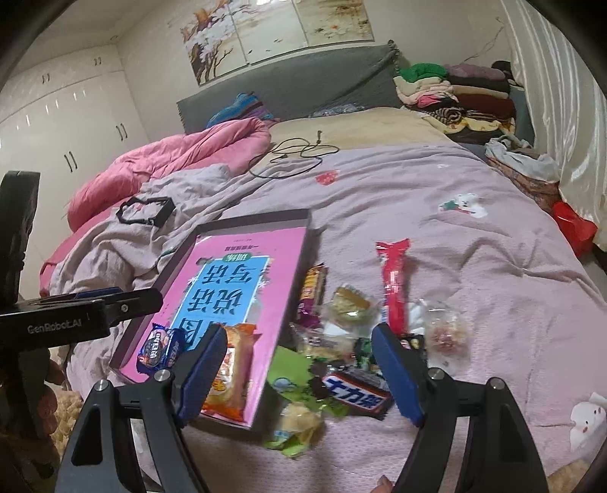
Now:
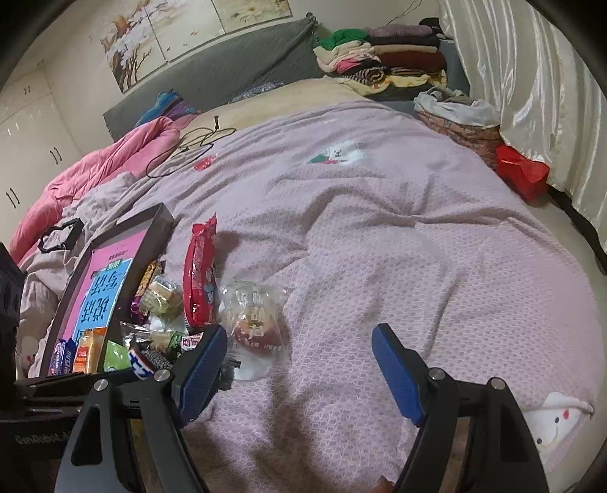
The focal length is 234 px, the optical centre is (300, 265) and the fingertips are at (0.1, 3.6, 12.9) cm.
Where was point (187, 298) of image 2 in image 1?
[392, 309]
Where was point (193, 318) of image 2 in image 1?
[400, 327]
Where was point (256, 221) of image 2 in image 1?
[429, 252]
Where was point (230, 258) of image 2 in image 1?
[411, 280]
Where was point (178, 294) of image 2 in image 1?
[372, 304]
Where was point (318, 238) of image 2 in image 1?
[469, 276]
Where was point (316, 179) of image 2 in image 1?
[462, 226]
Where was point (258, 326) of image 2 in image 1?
[464, 335]
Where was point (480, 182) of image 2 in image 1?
[562, 249]
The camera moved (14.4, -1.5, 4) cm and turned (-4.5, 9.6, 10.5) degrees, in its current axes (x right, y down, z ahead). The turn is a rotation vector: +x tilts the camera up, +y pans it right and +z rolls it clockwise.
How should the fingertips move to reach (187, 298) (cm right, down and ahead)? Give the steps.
Same point in image 1: (392, 309)
Lens distortion: too large to triangulate
Depth ≈ 17.0 cm
Right of the camera ≈ -9.1 cm
Down from the camera ≈ 2.6 cm
From the fingertips = (right, down, depth) - fingertips = (-9.1, 2.6, 17.0) - (0.1, 3.6, 12.9) = (-9.2, -1.0, 4.1) cm
Between the fingers? no
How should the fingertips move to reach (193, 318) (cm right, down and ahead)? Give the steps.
Same point in image 1: (400, 327)
Lens distortion: too large to triangulate
Depth ≈ 16.5 cm
Right of the camera ≈ -8.3 cm
Down from the camera ≈ 4.1 cm
From the fingertips = (right, down, depth) - fingertips = (-8.3, 4.1, 16.5) - (0.1, 3.6, 12.9) = (-8.4, 0.5, 3.6) cm
Between the fingers? no
